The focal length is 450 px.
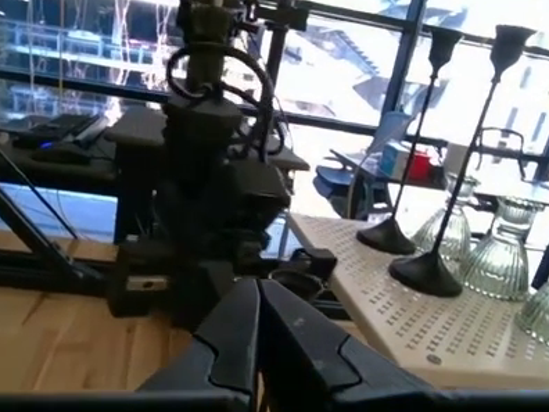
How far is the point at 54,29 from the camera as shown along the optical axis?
3.084m

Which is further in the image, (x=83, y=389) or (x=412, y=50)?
(x=412, y=50)

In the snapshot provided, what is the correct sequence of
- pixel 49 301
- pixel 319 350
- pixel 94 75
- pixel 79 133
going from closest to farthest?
pixel 319 350
pixel 49 301
pixel 79 133
pixel 94 75

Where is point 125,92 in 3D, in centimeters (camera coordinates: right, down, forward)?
(-111.8, -85.0, 327.0)

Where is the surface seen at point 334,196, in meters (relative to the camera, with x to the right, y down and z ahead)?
(0.387, -0.062, 3.053)

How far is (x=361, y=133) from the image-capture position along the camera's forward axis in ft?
11.762

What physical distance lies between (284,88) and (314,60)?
0.292 metres

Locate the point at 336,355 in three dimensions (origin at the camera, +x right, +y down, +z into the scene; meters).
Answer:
(0.009, 0.022, 0.068)

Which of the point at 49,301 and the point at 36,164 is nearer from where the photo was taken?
the point at 49,301

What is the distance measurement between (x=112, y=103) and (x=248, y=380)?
352.3 cm

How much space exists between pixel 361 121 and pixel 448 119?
68.1cm

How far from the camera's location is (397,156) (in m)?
2.305

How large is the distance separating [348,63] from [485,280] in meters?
3.233

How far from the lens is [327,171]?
316.3 cm

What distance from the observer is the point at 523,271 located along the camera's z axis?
456 mm

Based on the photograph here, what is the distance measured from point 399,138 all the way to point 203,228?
294.8cm

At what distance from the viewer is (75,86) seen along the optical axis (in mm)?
3195

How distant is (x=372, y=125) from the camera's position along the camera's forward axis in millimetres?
3604

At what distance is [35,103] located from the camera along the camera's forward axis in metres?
3.164

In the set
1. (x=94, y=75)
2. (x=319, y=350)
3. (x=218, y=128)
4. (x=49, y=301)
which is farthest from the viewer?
(x=94, y=75)

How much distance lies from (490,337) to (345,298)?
11.1 centimetres

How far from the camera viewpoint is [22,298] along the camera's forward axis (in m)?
0.531

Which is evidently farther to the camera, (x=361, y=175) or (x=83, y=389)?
(x=361, y=175)
